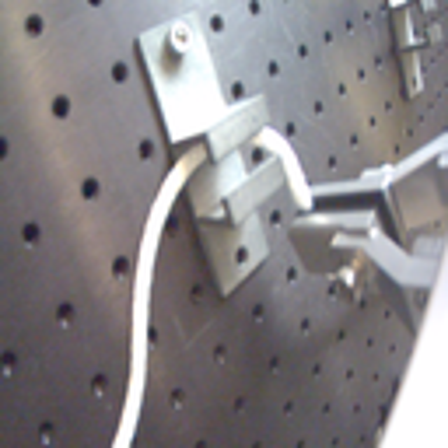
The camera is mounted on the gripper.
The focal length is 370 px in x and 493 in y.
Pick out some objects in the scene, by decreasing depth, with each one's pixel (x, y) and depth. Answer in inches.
silver metal bracket: [407, 47], 9.4 in
silver metal bolt: [180, 40], 5.4 in
silver metal bracket: [225, 197], 4.9 in

